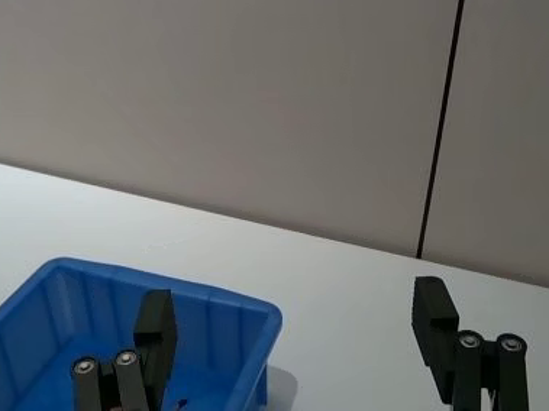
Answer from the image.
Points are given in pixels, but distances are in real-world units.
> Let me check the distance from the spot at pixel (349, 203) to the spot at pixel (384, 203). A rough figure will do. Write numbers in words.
Thirty-two millimetres
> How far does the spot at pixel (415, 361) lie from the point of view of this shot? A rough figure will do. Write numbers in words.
Four hundred thirty-three millimetres
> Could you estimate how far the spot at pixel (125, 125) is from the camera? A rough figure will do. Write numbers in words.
Five hundred seventy-seven millimetres
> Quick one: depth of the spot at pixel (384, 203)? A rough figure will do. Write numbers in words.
Five hundred twenty millimetres
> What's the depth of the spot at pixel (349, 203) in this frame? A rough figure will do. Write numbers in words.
Five hundred thirty-two millimetres
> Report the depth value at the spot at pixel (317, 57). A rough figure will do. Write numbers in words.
Four hundred seventy-two millimetres
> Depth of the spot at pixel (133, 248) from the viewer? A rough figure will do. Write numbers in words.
Five hundred thirty-eight millimetres
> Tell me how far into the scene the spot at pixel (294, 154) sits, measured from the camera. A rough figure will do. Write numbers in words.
Five hundred twenty-six millimetres
